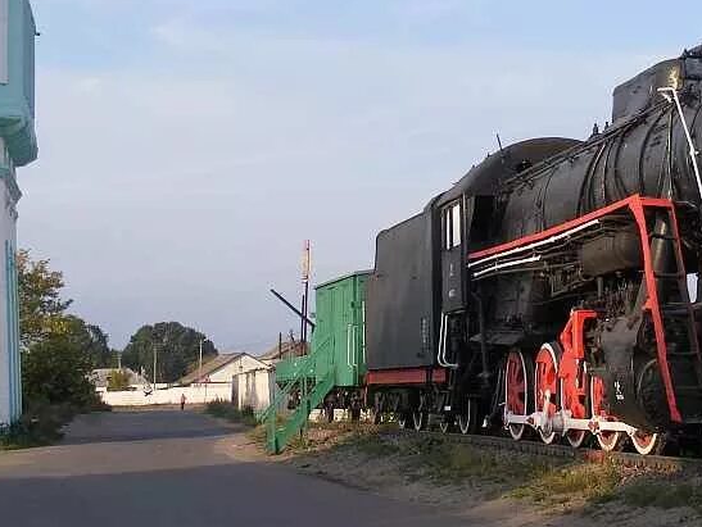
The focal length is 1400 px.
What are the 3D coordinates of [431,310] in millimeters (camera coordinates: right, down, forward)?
(1288, 754, 22432)

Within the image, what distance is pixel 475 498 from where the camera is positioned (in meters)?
15.6

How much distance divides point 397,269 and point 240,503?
977 centimetres

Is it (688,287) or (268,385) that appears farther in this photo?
(268,385)

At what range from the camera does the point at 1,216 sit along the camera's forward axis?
33124mm

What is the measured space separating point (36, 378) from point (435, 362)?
1826 inches

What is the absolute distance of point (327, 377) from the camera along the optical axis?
1250 inches

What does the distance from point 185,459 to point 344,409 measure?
1189cm

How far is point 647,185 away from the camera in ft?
48.5

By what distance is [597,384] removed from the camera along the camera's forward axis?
52.1 feet

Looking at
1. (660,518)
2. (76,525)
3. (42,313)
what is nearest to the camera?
(660,518)

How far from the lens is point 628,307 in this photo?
14957 millimetres

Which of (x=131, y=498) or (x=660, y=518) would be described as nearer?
(x=660, y=518)

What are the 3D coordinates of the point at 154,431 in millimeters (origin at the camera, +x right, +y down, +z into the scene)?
(-6217, 5314, 44642)

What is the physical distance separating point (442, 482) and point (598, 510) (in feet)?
15.1

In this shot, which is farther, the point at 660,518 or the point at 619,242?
the point at 619,242

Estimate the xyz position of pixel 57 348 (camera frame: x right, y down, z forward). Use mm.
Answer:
(-14209, 4088, 67941)

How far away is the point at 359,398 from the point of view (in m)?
33.0

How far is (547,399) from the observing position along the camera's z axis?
18.0 metres

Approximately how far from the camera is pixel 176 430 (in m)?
46.1

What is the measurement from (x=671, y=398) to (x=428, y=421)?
40.2 feet

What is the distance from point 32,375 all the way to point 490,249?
159 feet

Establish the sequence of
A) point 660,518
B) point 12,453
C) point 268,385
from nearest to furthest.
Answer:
1. point 660,518
2. point 12,453
3. point 268,385
